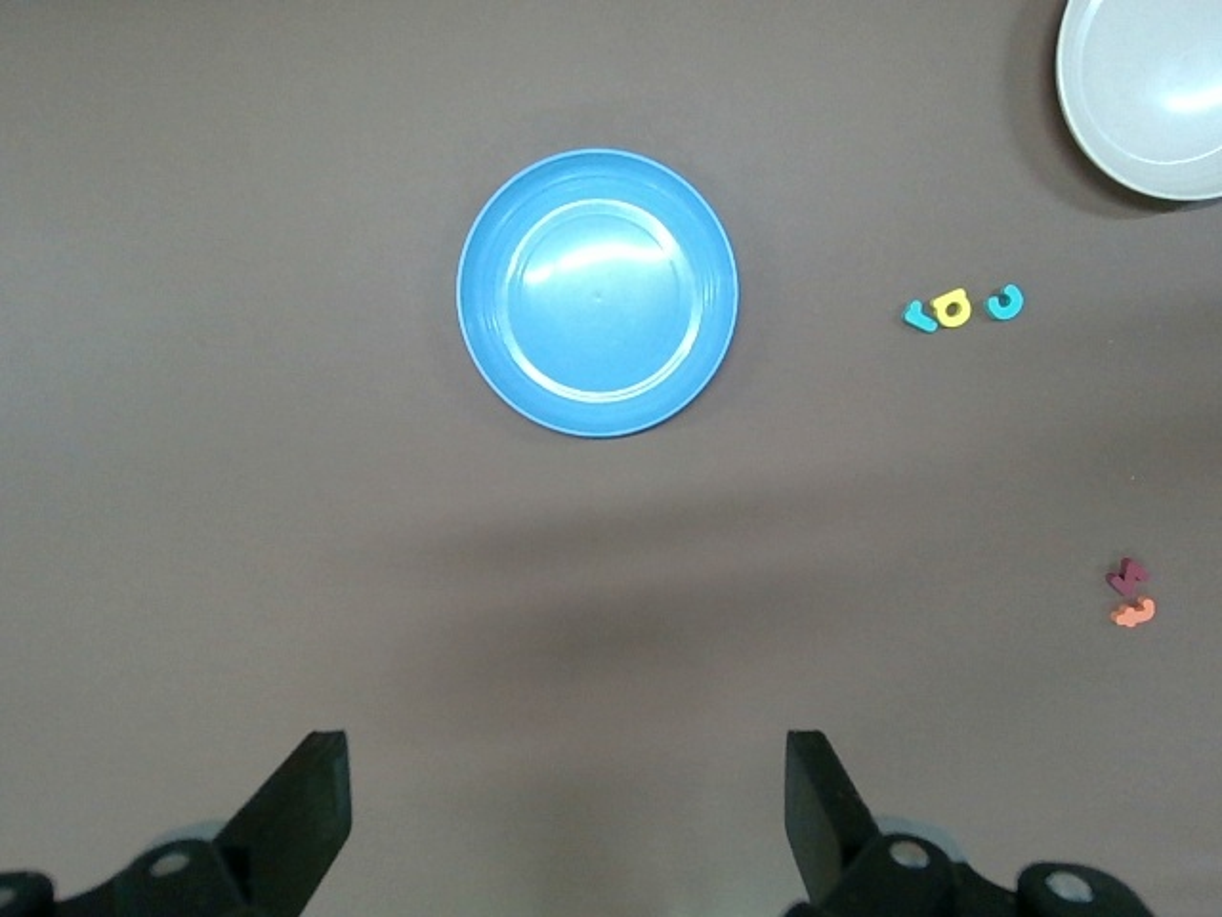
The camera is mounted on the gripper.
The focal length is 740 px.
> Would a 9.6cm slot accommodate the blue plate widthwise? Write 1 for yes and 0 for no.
0
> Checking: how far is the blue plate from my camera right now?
Depth: 53.5cm.
